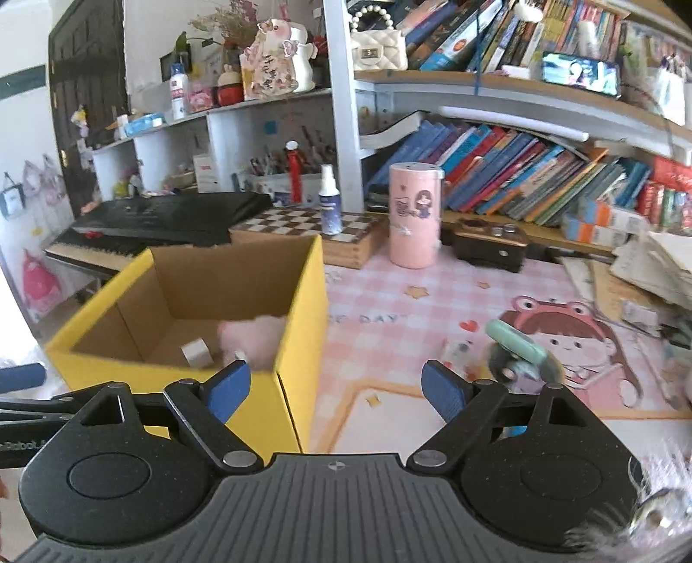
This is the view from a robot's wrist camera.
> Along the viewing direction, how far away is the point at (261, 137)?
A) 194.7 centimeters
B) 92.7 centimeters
B)
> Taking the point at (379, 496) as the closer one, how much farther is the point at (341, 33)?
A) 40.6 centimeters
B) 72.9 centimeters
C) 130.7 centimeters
A)
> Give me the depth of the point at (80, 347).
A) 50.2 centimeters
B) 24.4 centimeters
B)
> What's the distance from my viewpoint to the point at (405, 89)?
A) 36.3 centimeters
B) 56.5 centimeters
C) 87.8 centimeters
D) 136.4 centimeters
B)
